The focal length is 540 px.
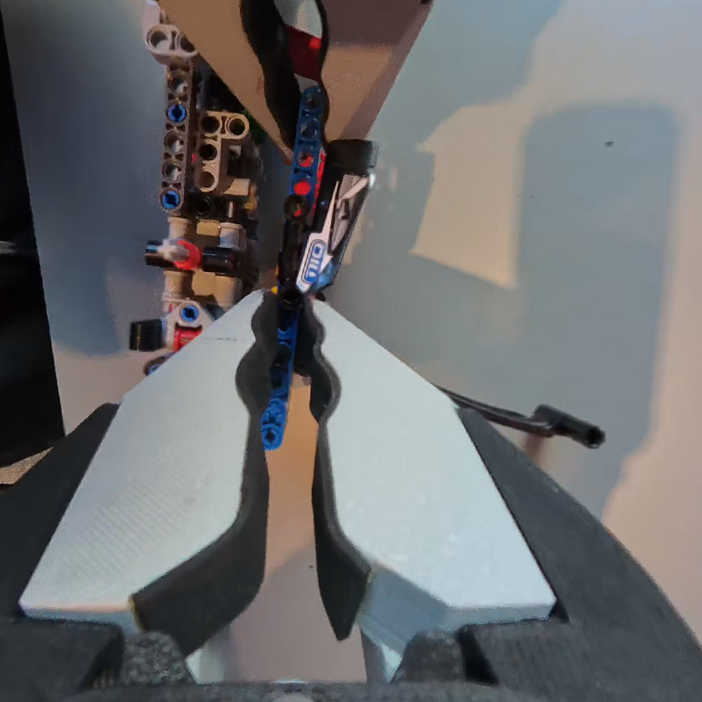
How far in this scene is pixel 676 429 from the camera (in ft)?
0.68

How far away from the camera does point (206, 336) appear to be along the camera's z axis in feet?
0.37

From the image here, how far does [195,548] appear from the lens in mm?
67

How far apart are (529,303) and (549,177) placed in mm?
47

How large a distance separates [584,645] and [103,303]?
0.29 m

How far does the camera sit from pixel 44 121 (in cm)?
29.3

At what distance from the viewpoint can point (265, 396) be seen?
0.12 metres

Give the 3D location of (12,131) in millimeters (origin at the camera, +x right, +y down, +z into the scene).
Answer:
(-211, -134, 312)

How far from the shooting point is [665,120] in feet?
0.66

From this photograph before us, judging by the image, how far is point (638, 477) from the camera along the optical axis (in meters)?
0.21

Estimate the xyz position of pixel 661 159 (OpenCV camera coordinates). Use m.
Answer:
(0.105, -0.066, 0.203)

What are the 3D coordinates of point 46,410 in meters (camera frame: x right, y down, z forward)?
(-0.218, 0.044, 0.359)

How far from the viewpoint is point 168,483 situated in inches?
3.03

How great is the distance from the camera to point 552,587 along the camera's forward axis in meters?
0.07
